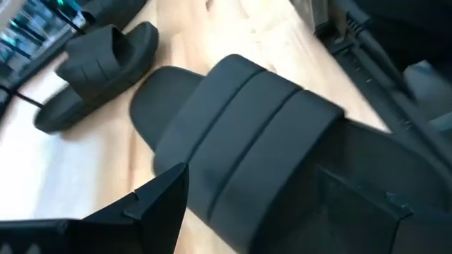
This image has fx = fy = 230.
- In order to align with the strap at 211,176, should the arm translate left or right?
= left
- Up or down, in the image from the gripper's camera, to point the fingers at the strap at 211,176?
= down
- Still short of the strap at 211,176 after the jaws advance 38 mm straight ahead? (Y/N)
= N
